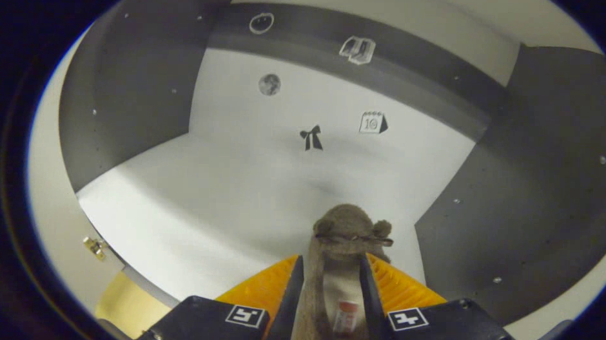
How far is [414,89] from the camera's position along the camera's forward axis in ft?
0.76

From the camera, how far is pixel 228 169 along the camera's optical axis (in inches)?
12.92

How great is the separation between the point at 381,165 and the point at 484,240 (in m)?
0.20

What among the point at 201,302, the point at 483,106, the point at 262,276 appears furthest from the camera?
the point at 483,106

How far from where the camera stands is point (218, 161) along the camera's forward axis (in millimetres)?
340

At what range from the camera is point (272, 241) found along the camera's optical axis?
22.7cm

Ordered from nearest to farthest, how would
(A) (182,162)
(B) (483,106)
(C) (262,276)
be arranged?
(C) (262,276) < (B) (483,106) < (A) (182,162)

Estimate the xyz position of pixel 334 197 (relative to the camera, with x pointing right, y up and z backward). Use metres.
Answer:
(0.053, -0.053, -0.345)

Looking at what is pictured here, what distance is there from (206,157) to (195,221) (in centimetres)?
15.7

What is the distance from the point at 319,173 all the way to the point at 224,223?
17.4 cm

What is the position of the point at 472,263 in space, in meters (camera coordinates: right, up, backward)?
(0.181, -0.118, -0.145)

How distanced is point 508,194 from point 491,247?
69mm

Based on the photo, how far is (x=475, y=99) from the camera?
0.662 feet

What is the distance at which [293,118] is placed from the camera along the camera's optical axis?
0.31 metres

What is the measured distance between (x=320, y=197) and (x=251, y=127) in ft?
0.58

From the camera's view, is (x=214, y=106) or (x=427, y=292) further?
(x=214, y=106)

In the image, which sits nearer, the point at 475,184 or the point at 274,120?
the point at 475,184

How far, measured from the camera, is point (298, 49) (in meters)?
0.26

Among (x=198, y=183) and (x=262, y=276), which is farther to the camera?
(x=198, y=183)

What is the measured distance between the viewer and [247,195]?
288mm

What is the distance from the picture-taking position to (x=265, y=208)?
0.27 m

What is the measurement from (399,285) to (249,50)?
37.7 centimetres

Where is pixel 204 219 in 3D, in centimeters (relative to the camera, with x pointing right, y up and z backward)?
(-12.3, -6.6, -22.4)
